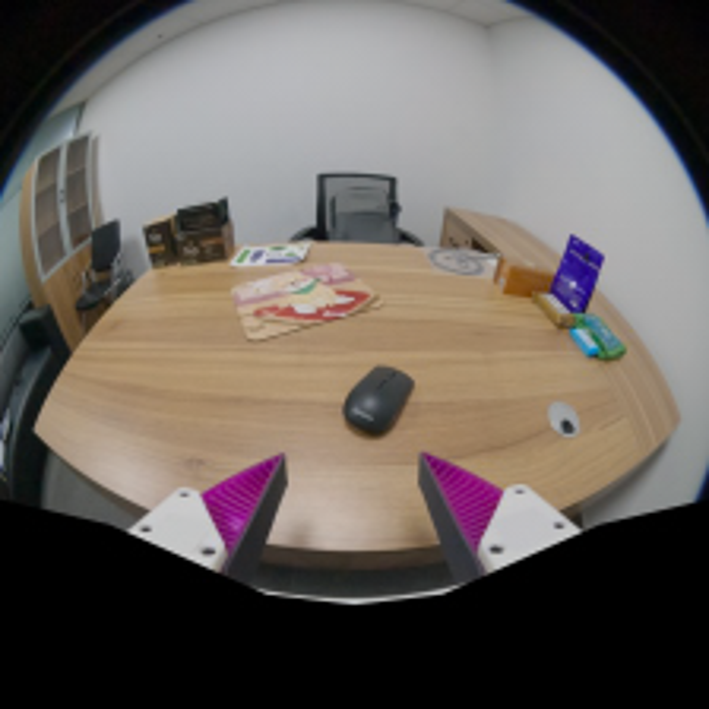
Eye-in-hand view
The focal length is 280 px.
To pick up the dark computer mouse seen at <375, 403>, how wide is it across in cm?
5.5 centimetres

Please report the distance between the lens and the dark computer mouse seen at <375, 403>. Use cm.
30.6 centimetres

